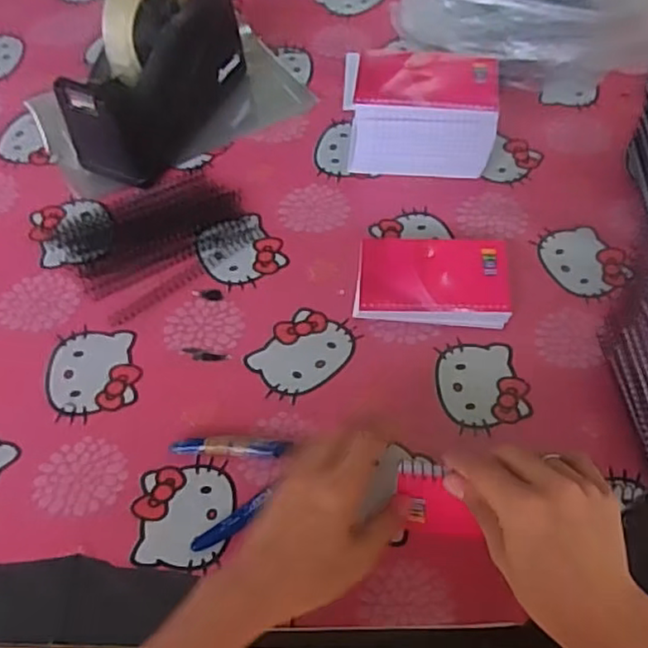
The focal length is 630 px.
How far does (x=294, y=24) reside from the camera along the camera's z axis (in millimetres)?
829

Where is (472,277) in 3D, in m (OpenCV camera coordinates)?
(0.133, -0.040, 0.557)

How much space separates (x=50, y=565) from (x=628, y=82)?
0.736 metres

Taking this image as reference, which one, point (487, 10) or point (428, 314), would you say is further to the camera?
point (487, 10)

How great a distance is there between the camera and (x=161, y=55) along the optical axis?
2.180 feet

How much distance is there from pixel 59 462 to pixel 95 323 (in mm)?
131

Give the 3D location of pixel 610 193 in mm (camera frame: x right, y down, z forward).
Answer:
(289, -130, 625)

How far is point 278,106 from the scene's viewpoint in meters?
0.786

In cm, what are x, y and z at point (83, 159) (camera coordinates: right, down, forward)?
(-22.6, -15.2, 68.7)

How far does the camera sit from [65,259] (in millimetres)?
632

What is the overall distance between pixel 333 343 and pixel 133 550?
0.739 feet

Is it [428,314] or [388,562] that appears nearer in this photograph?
[388,562]

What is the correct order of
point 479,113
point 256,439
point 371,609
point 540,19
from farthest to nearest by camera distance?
point 540,19, point 479,113, point 256,439, point 371,609

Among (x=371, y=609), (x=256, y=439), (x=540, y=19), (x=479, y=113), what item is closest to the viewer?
(x=371, y=609)

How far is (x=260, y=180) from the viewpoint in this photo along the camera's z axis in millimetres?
670

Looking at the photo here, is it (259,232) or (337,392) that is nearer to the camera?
(337,392)

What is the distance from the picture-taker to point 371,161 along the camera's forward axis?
654mm

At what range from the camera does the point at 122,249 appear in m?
0.629

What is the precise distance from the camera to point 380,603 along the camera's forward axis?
41.6 centimetres

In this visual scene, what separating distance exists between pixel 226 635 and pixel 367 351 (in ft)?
0.859

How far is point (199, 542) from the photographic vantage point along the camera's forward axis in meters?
0.448

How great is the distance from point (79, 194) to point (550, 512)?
0.559 metres

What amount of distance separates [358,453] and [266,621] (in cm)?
11.3
